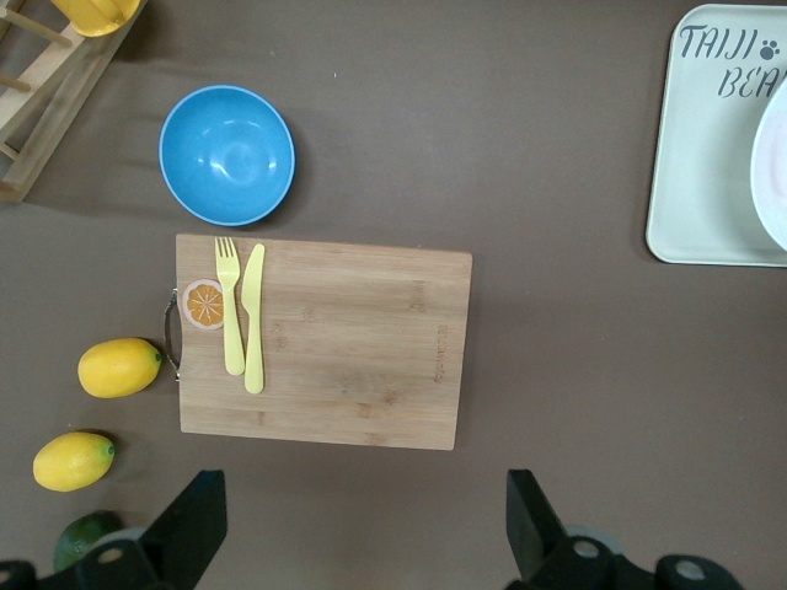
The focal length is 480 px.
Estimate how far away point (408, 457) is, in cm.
58.5
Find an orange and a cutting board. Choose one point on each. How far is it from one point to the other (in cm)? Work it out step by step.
Orange: pixel (203, 300), depth: about 53.4 cm
Cutting board: pixel (364, 322), depth: about 54.2 cm
Difference across the image: about 18.2 cm
Depth difference = 54.2 - 53.4 = 0.8 cm
Total distance = sqrt(difference across the image^2 + depth difference^2) = sqrt(18.2^2 + 0.8^2) = 18.2 cm
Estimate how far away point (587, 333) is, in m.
0.56
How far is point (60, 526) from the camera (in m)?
0.60
